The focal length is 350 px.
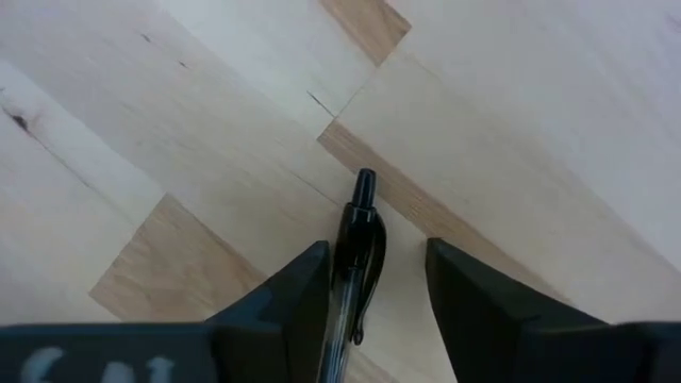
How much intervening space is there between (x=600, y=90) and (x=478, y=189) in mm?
42

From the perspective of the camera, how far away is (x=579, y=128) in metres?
0.095

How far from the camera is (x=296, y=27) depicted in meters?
0.097

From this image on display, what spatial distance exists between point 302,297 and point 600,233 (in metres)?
0.089

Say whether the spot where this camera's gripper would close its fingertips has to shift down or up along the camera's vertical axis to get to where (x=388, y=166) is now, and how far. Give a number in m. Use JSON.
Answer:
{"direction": "up", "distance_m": 0.028}

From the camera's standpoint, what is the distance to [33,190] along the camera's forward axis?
0.110 meters

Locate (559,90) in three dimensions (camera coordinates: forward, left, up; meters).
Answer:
(0.094, -0.059, 0.029)

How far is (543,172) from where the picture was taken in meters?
0.098

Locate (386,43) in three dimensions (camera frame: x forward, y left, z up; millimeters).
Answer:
(96, -12, 42)

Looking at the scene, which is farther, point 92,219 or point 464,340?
point 92,219

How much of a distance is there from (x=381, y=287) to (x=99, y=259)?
0.301 ft

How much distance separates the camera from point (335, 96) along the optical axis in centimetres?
9.9

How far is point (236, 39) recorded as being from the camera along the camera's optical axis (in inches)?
3.87

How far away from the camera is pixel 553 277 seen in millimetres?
102

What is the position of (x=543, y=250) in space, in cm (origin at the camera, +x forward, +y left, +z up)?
(10.1, -5.9, -1.6)

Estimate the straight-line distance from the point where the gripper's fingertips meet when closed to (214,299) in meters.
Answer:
0.054

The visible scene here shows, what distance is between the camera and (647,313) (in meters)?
0.102

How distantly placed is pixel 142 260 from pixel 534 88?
129 millimetres

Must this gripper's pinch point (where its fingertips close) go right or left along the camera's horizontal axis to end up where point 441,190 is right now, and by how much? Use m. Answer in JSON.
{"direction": "right", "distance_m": 0.018}

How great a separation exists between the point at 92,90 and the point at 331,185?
78mm

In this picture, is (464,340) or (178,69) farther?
(178,69)

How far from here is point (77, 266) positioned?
113mm

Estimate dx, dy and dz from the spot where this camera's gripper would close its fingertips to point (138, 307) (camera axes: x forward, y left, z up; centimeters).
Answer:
(0.4, 7.8, -1.8)
